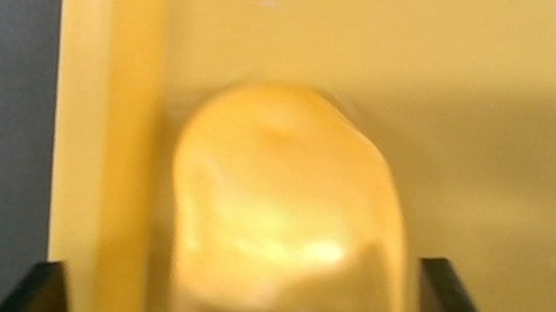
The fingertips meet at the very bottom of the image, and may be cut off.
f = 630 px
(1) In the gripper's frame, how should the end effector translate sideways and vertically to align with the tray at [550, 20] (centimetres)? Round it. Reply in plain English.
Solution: Aligning the claw with the tray at [550, 20] in the tool frame takes 10 cm to the right and 7 cm up.
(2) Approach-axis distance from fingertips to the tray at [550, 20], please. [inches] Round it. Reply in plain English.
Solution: The along-axis distance from the fingertips to the tray at [550, 20] works out to 2 in.
